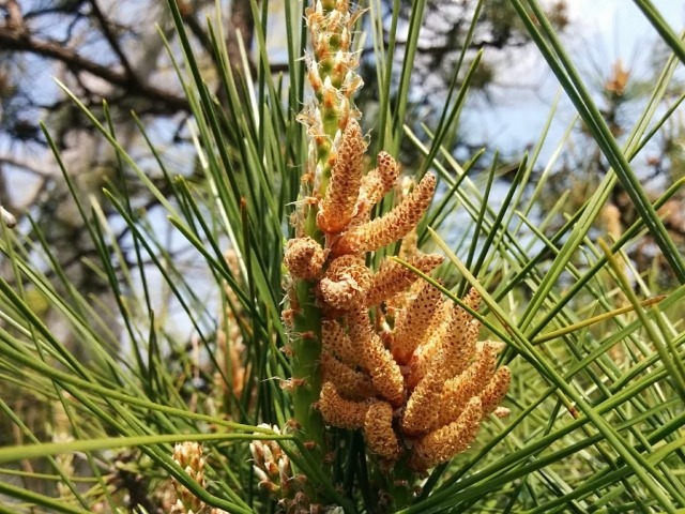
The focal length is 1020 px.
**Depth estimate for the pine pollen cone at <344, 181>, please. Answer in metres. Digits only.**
0.188

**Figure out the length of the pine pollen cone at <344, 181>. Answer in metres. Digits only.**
0.021

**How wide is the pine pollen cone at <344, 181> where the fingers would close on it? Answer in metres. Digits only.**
0.006

